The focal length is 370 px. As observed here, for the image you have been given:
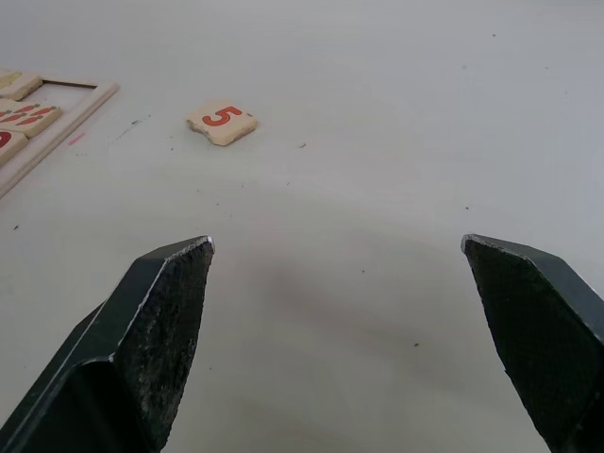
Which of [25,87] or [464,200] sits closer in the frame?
[464,200]

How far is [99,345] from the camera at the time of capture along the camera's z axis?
0.06 metres

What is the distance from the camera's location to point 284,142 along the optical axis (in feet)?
0.63

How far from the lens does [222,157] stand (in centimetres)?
18.5

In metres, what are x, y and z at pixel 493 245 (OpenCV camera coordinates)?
(0.045, 0.005, 0.085)

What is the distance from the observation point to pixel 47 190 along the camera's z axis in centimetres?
17.2

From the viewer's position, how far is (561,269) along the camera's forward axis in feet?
0.23

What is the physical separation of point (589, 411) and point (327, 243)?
0.10m

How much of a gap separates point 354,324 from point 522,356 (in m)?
0.06

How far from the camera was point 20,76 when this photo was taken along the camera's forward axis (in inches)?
9.25

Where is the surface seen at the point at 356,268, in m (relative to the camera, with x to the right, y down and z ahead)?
(0.021, 0.017, 0.137)

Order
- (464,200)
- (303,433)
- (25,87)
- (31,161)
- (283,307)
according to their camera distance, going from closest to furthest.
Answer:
1. (303,433)
2. (283,307)
3. (464,200)
4. (31,161)
5. (25,87)

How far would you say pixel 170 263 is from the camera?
74 mm

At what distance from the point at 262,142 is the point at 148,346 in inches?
5.70

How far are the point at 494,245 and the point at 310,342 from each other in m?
0.06

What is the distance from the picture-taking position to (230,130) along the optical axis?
0.627ft

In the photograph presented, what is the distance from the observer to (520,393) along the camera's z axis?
75 millimetres

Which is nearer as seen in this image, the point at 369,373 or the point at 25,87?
the point at 369,373

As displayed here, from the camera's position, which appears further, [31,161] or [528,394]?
[31,161]

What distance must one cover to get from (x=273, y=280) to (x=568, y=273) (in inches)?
3.52

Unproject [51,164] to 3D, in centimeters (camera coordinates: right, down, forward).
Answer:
(-12.6, -3.0, 18.4)

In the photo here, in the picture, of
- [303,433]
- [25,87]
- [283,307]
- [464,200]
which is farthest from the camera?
[25,87]
